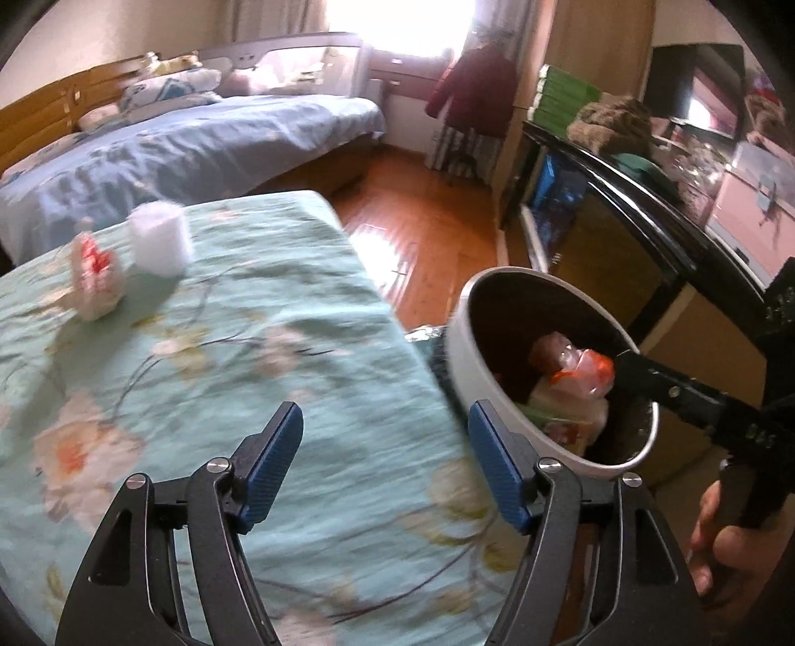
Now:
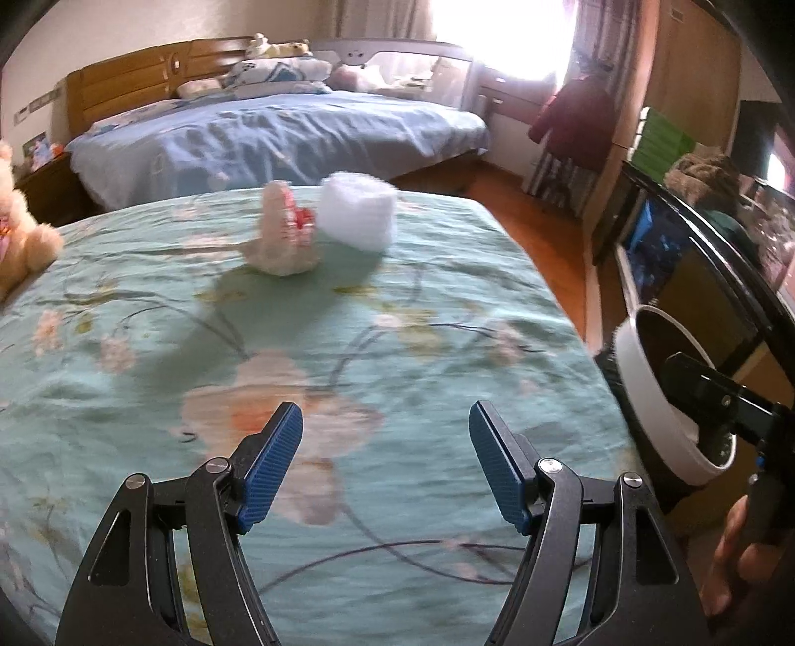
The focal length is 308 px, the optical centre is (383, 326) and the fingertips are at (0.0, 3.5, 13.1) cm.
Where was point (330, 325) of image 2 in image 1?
[120, 360]
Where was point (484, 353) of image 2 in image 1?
[250, 366]
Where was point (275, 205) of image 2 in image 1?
[76, 258]
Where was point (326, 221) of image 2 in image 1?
[136, 255]
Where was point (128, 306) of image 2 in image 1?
[7, 369]
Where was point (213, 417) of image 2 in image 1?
[48, 453]
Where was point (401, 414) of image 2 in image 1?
[162, 439]
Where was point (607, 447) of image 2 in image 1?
[418, 462]
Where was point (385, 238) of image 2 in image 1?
[180, 260]
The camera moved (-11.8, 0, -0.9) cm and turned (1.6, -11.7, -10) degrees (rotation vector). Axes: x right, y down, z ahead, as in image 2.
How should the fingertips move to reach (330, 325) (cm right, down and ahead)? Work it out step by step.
Same point in image 1: (120, 360)
Lens distortion: too large to triangulate
Depth by eye ≈ 20.5 cm
Right of the camera = (x - centre x) * depth / focal length = (330 - 383) * 20.5 / 308 = -3.5 cm
Down from the camera = (y - centre y) * depth / focal length = (325 - 326) * 20.5 / 308 = -0.1 cm
Offset = (right, down, depth) - fingertips = (-3.5, -0.1, 20.5) - (0.0, 3.5, 13.1) = (-3.5, -3.6, 7.4) cm
Between the fingers? no
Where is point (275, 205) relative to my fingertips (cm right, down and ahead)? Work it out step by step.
Same point in image 1: (76, 258)
Lens distortion: too large to triangulate
Depth by eye ≈ 20.3 cm
Right of the camera ≈ -7.9 cm
Down from the camera ≈ -8.8 cm
Offset = (right, down, depth) - fingertips = (-7.9, -8.8, 20.3) - (0.0, 3.5, 13.1) = (-7.9, -12.3, 7.2) cm
Between the fingers? no
